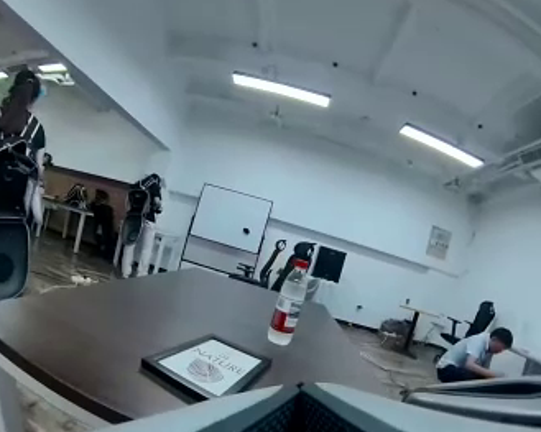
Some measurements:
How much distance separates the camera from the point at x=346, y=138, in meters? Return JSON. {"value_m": 4.185}
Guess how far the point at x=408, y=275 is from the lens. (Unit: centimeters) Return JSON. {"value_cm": 401.1}
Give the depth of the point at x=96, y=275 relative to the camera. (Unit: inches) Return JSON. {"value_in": 117.2}
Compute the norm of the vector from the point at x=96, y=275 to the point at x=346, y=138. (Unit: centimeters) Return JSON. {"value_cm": 436.7}
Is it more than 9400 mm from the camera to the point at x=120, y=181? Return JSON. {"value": false}
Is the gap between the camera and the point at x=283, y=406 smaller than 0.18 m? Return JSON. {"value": true}
